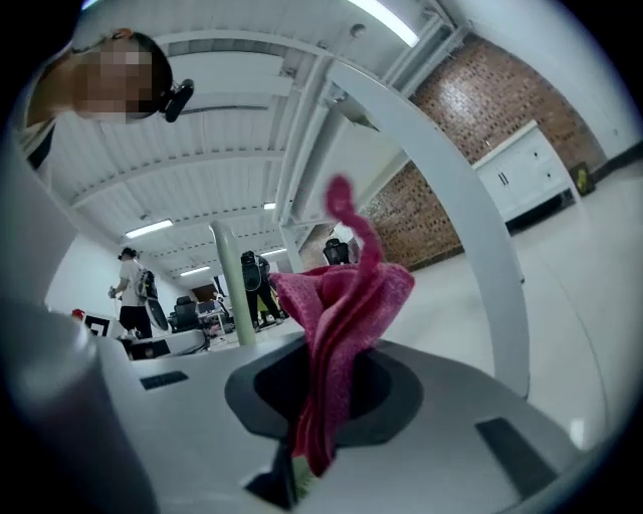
The camera depth at the spot at pixel (x=258, y=149) is 7.3 ft.
Measured from the camera, the closer of the spot at pixel (x=212, y=174) and the spot at pixel (x=303, y=168) is the spot at pixel (x=303, y=168).
The range from the camera to the spot at pixel (x=420, y=134) is 0.5 ft.
